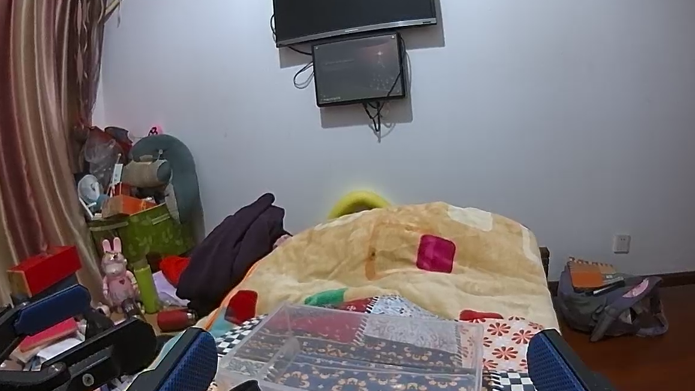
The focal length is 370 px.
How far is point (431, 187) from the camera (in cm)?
164.8
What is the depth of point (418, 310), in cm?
64.9
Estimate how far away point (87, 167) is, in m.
1.721
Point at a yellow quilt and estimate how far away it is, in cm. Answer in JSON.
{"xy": [411, 265], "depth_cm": 83.6}
